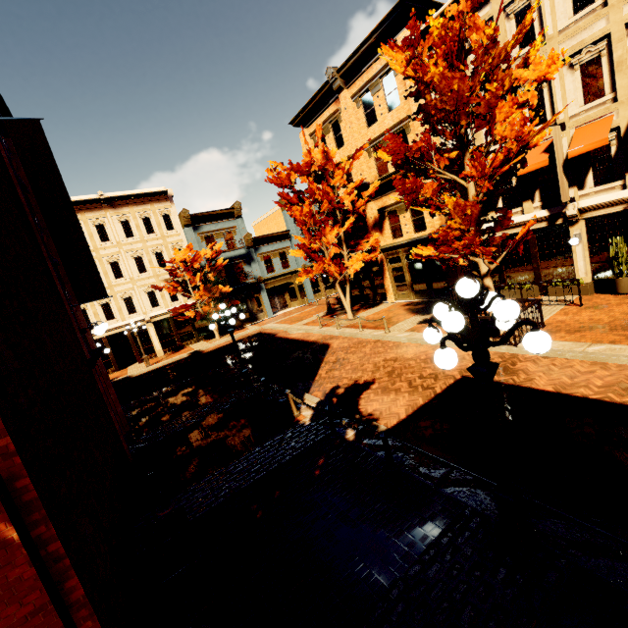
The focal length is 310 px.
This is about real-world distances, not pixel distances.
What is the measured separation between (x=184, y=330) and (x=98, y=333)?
1955cm

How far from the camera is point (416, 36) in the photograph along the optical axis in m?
7.72

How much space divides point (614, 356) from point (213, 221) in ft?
94.1

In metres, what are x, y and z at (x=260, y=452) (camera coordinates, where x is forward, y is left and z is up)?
(8.12, 1.38, -3.59)

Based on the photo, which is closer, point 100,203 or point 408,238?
point 408,238

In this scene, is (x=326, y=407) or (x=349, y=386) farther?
(x=349, y=386)

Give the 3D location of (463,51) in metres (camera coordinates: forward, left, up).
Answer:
(7.95, -3.79, 6.64)

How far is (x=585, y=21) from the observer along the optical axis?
1093 cm

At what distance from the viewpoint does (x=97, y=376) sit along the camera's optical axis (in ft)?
30.2

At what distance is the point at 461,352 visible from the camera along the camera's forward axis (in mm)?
11078

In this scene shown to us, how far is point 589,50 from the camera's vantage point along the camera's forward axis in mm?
11156

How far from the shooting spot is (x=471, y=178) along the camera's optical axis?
9453 mm

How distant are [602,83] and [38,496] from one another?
1826cm

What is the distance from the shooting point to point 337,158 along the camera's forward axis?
22422 millimetres

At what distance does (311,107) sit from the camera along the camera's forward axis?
22.3 meters

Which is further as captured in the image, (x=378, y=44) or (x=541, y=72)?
(x=378, y=44)

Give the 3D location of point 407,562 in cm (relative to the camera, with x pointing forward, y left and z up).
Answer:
(441, -132, -350)

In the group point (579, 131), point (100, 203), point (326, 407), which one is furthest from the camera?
point (100, 203)

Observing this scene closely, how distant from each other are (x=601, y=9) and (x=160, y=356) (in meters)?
31.5

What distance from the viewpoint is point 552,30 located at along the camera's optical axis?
11664mm

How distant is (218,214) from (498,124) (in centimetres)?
2445

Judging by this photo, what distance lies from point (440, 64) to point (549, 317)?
9.25 metres

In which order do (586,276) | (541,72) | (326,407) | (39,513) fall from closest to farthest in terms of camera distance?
(39,513)
(326,407)
(541,72)
(586,276)
